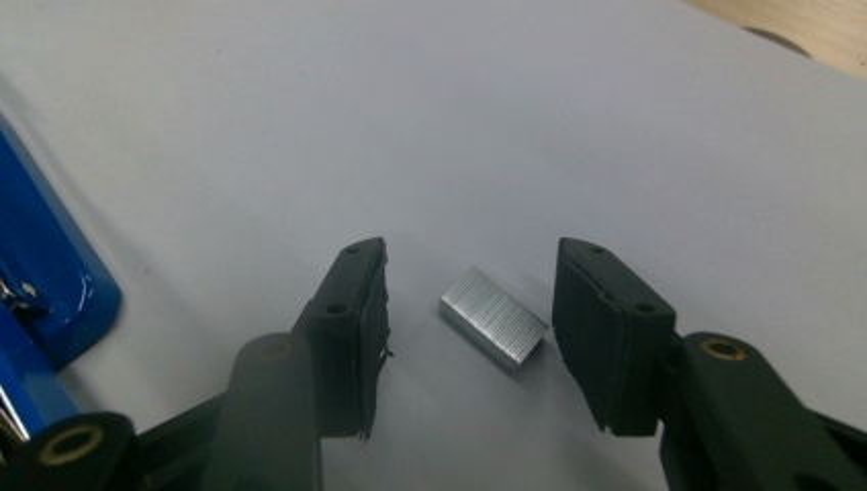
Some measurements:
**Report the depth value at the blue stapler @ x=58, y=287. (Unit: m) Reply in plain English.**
The camera sees the blue stapler @ x=58, y=287 at a depth of 0.103 meters.

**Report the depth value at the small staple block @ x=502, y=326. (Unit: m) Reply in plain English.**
The camera sees the small staple block @ x=502, y=326 at a depth of 0.107 meters.

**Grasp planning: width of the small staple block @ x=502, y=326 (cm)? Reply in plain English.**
A gripper closing on the small staple block @ x=502, y=326 needs an opening of about 1.4 centimeters.

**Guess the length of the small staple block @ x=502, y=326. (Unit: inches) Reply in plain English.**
End to end, the small staple block @ x=502, y=326 spans about 0.9 inches.

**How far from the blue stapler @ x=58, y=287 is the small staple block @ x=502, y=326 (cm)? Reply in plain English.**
The blue stapler @ x=58, y=287 lies at a distance from the small staple block @ x=502, y=326 of about 10.5 centimeters.

